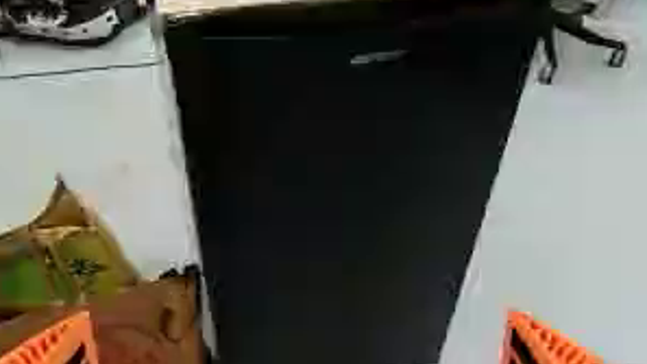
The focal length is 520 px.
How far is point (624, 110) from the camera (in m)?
1.882
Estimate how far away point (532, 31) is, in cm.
62.5
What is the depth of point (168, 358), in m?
0.911
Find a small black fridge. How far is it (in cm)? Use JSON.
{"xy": [347, 57], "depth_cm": 56.9}
